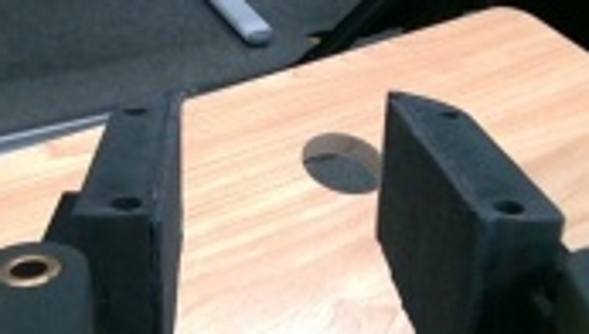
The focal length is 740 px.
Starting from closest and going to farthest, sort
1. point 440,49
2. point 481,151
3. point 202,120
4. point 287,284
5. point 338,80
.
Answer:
point 481,151, point 287,284, point 202,120, point 338,80, point 440,49

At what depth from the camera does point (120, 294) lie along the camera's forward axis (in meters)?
0.076

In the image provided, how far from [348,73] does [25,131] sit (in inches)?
36.77

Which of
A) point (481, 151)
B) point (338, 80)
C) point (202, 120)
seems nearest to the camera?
point (481, 151)

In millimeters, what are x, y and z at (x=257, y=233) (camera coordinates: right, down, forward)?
(-20, 33, 378)

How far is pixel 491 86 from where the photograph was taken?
51.4cm

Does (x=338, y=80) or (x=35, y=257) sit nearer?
(x=35, y=257)

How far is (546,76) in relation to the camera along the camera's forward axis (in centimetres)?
53.6

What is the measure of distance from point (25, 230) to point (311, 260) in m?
0.141

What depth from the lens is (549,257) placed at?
0.253 feet

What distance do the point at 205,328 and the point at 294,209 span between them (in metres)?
0.090

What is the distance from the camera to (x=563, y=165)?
467mm

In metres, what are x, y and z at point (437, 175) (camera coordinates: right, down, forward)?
(0.016, 0.001, 0.087)

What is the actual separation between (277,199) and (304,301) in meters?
0.064

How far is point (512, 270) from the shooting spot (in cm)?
7.7

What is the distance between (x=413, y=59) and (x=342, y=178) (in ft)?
0.460

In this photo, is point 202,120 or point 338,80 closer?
point 202,120

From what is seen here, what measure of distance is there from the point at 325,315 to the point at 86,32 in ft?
4.262

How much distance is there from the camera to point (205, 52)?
5.097ft

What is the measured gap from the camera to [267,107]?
1.481 ft

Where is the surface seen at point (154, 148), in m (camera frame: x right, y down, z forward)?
(-0.017, -0.002, 0.088)

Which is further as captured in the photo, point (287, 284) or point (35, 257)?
point (287, 284)

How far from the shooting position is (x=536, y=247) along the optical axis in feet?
0.251
